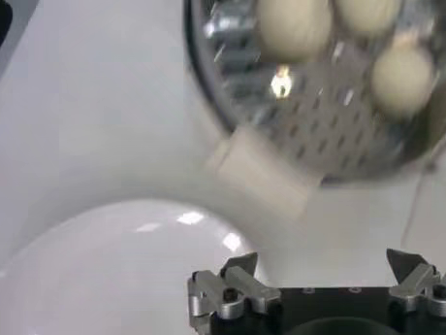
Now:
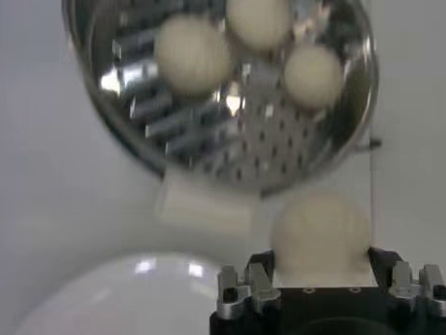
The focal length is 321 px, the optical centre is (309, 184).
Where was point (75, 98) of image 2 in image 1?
[157, 29]
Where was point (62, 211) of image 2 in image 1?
[112, 135]
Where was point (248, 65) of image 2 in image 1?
[341, 46]
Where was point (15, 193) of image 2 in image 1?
[75, 104]
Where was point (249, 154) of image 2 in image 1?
[316, 137]
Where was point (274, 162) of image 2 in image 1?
[338, 153]
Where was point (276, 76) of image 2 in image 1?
[365, 66]
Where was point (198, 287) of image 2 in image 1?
[216, 253]
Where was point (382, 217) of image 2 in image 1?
[413, 242]
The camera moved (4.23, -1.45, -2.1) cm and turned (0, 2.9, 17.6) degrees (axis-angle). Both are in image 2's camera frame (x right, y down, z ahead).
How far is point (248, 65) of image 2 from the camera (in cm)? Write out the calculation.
Match in image 1: (341, 46)
Lens distortion: small
With the camera's turn undone = (341, 46) rotated by (0, -2.9, -17.6) degrees = (282, 45)
Parallax in x = 282 - 248 = 34 px
Pixels from centre = 282 - 309 = -27 px
Depth = (focal length × move right - pixels from centre × move ahead) / parallax = (321 × 4.23 - (-27) × (-2.1)) / 34 = (1357.83 - 56.7) / 34 = 1301.13 / 34 = 38.3 cm
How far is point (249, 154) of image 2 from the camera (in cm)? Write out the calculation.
Match in image 1: (316, 137)
Lens distortion: small
With the camera's turn undone = (316, 137) rotated by (0, -2.9, -17.6) degrees = (285, 140)
Parallax in x = 285 - 249 = 36 px
Pixels from centre = 285 - 309 = -24 px
Depth = (focal length × move right - pixels from centre × move ahead) / parallax = (321 × 4.23 - (-24) × (-2.1)) / 36 = (1357.83 - 50.4) / 36 = 1307.43 / 36 = 36.3 cm
